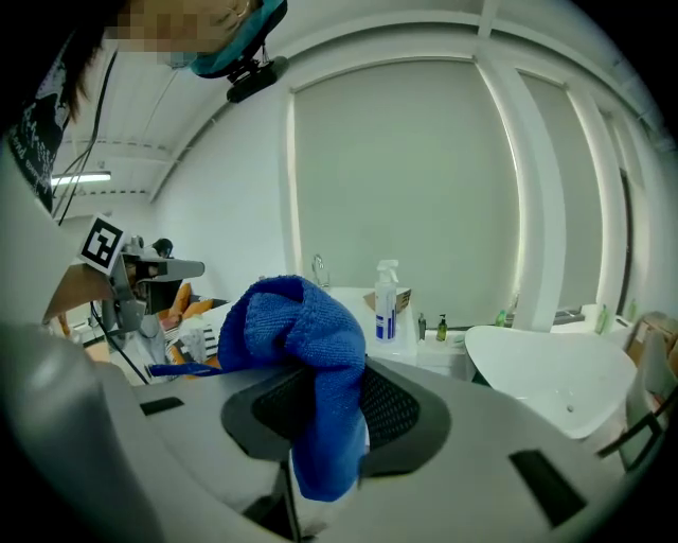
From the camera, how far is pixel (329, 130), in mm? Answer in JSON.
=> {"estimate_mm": 933}
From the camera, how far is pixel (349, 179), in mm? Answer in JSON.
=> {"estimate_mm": 976}
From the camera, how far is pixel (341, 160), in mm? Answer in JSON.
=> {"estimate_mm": 961}
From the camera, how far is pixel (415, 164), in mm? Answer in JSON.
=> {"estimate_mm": 820}
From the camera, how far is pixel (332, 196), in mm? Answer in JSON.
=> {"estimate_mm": 1039}
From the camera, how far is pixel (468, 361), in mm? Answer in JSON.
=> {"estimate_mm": 463}
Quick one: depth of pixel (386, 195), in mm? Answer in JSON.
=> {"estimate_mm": 925}
